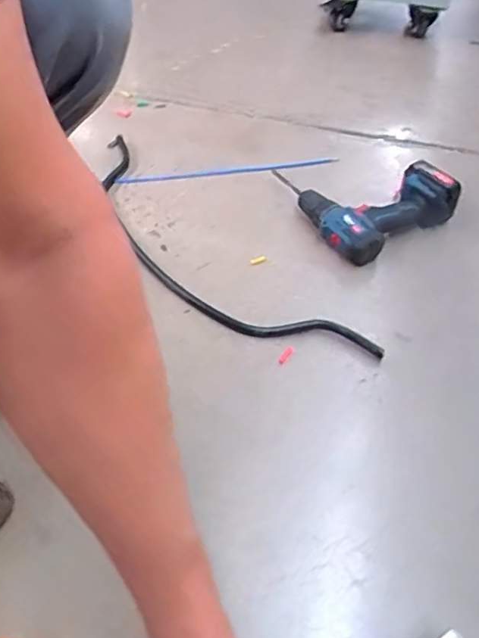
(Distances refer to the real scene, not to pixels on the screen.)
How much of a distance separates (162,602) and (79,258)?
19.3 centimetres

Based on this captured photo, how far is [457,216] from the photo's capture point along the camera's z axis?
916 mm

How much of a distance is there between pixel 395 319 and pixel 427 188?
0.775 ft

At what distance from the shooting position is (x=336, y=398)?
0.660 meters

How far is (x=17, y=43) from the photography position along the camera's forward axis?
230 millimetres

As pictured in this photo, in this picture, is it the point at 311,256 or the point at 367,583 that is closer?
the point at 367,583

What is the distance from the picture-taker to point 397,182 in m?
0.967

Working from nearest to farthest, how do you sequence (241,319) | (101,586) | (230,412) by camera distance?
(101,586)
(230,412)
(241,319)

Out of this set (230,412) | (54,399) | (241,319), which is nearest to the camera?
(54,399)

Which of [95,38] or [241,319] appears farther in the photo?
[241,319]

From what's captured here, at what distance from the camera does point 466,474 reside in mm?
695

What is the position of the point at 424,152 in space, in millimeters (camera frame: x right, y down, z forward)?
(333, -301, 991)

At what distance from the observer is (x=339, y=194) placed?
0.963 meters

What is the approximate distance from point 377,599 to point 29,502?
342 millimetres

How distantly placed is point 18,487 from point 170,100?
2.739ft

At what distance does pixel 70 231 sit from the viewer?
0.252m

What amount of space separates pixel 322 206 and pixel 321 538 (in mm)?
464

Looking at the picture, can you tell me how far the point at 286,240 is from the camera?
83.9 centimetres

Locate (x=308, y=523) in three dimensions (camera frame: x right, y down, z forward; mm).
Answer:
(67, 199, 559)

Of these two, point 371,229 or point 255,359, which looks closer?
point 255,359

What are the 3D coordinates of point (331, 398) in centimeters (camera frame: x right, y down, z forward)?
(10.7, 9.2, 65.9)

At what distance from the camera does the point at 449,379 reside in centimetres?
71.7

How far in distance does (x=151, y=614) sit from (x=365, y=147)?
93.5cm
